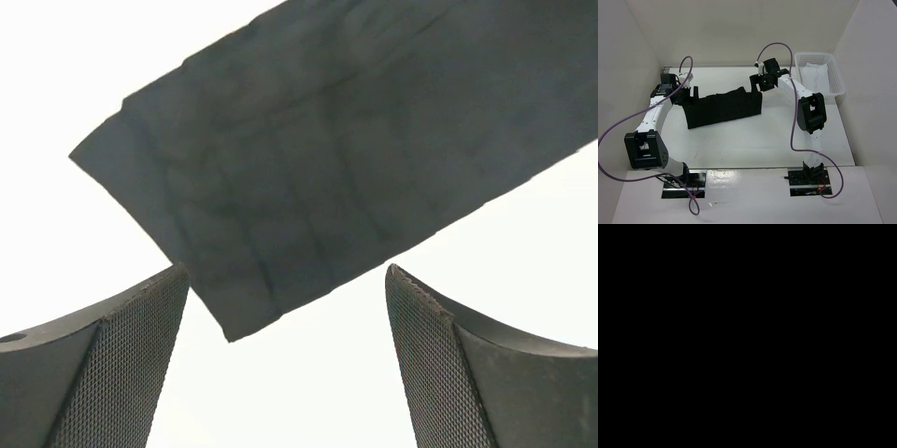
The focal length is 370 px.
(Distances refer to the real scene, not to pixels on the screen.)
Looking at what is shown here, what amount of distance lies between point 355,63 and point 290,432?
308mm

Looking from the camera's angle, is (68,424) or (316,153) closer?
(68,424)

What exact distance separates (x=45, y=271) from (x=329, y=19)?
0.883ft

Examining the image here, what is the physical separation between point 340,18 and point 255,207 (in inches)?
5.72

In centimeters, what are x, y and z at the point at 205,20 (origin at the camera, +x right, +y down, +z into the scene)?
(-6.3, -14.1, 24.8)

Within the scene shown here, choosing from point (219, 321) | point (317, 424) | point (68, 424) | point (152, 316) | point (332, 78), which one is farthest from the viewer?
point (317, 424)

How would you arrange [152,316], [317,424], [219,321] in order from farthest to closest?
[317,424], [219,321], [152,316]

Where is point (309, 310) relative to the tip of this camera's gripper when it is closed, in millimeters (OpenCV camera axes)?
(14, 52, 153)

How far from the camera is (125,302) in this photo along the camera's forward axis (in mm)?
101

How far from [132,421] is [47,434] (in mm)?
33

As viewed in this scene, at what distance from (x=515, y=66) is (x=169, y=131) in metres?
0.254

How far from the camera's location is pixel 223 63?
0.251 metres

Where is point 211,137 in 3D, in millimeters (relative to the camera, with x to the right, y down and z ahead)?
(-62, -64, 260)

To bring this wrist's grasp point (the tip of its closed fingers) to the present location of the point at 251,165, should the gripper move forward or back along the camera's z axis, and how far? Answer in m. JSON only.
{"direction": "forward", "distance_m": 0.118}

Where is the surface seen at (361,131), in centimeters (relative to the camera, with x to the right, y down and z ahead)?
(4.5, -6.9, 26.4)

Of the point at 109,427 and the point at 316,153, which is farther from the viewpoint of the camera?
the point at 316,153

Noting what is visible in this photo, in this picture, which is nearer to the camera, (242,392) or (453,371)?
(453,371)

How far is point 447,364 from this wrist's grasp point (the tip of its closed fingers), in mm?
77

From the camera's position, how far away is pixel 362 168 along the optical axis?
0.269m

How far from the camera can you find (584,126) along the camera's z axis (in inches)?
11.24

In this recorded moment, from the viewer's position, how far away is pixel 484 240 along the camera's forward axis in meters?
0.318

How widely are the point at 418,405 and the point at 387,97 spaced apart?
213mm

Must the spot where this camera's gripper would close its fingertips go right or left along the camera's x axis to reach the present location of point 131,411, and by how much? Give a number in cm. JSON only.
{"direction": "left", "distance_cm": 4.0}

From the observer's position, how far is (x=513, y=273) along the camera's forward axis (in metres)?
0.330

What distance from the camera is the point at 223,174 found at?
0.868 feet

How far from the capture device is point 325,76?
257 millimetres

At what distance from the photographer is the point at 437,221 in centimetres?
28.5
